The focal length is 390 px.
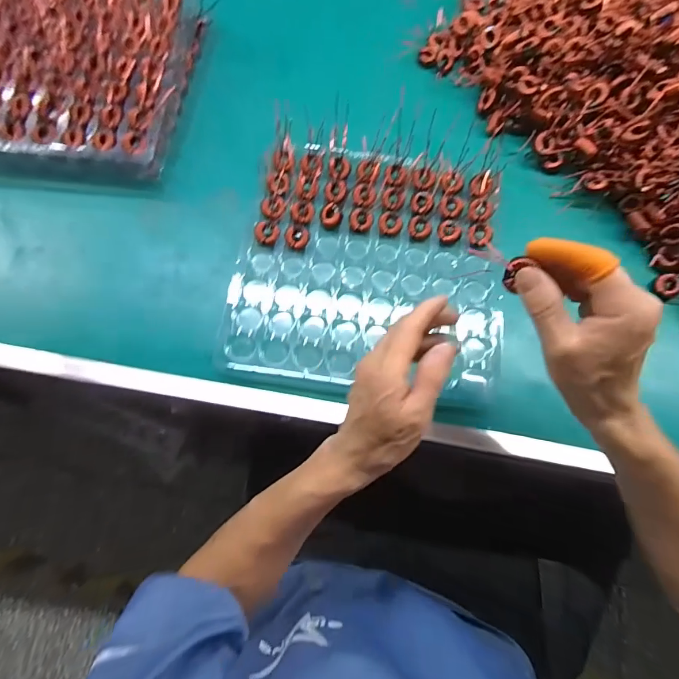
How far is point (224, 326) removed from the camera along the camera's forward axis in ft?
1.314

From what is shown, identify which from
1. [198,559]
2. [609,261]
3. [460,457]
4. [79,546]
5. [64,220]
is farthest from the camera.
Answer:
[79,546]

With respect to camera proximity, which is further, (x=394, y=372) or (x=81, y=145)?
(x=81, y=145)

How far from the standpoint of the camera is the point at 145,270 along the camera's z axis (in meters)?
0.444

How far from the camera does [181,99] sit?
0.494m

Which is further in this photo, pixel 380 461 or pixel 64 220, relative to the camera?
pixel 64 220

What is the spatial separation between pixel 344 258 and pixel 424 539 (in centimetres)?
44.2

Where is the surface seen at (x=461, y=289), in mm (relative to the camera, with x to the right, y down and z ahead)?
(134, -55, 433)

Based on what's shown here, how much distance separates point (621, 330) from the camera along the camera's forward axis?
0.245 m

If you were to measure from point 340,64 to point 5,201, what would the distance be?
0.447 metres

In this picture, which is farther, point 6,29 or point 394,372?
point 6,29

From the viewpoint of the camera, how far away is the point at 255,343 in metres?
0.397

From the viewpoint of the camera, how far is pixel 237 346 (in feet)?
1.296

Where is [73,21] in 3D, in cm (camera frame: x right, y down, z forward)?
(-31.8, -38.1, 47.1)

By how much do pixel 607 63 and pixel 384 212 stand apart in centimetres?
32.3

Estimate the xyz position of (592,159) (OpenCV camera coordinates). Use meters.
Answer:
(0.300, -0.214, 0.466)

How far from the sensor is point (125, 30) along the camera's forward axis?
468 millimetres

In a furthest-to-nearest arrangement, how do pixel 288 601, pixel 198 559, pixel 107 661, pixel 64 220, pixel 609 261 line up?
pixel 64 220 > pixel 288 601 > pixel 198 559 > pixel 107 661 > pixel 609 261

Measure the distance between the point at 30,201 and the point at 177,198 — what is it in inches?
6.52

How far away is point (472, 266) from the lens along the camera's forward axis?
445 mm

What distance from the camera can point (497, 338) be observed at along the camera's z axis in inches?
15.82

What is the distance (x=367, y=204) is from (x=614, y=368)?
30.3 centimetres

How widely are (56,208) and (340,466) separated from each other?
44.5cm
